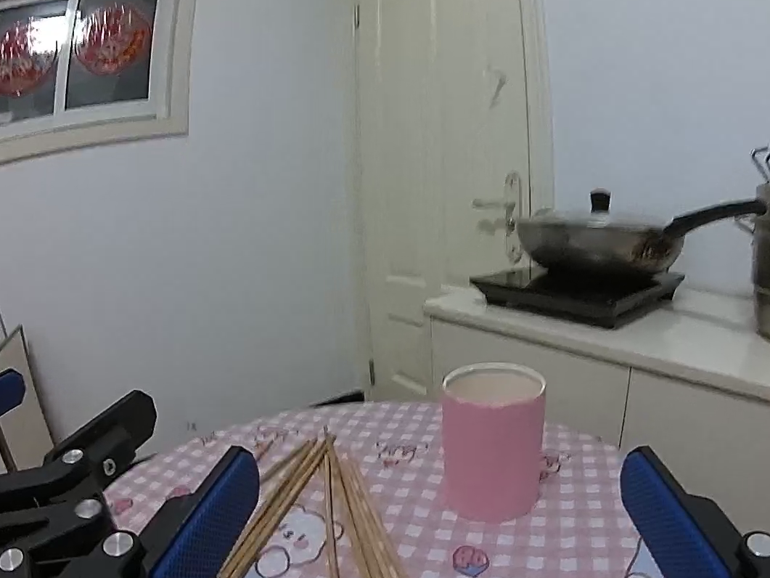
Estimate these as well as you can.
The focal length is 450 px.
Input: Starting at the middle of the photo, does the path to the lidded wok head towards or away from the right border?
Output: towards
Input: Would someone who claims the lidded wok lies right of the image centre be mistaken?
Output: no
